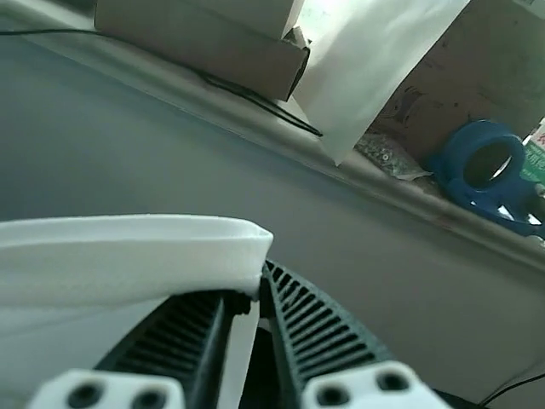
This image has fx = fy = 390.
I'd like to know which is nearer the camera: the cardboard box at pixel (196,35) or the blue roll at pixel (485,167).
The cardboard box
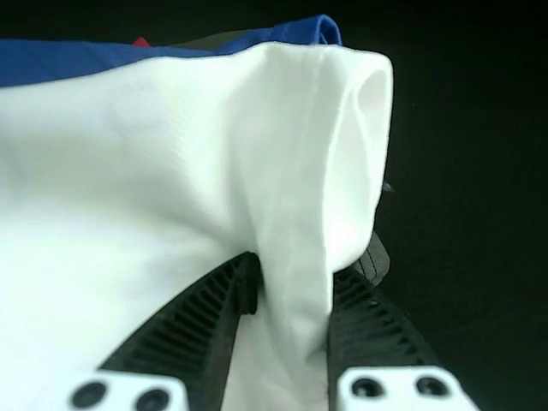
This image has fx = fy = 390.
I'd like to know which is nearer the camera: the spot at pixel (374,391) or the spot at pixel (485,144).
The spot at pixel (374,391)
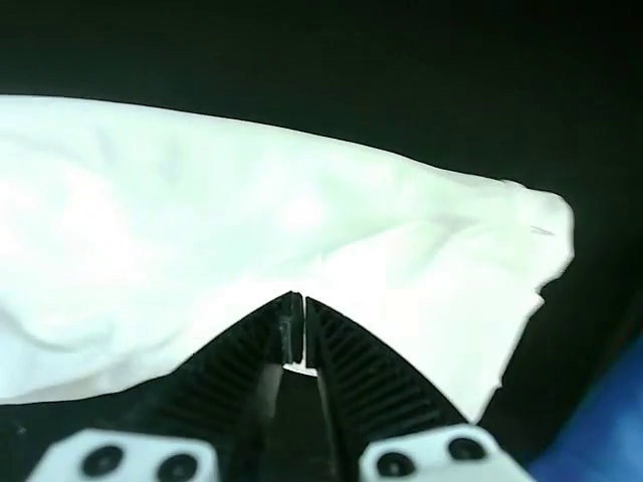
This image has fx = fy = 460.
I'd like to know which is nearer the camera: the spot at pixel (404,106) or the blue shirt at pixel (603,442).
The blue shirt at pixel (603,442)
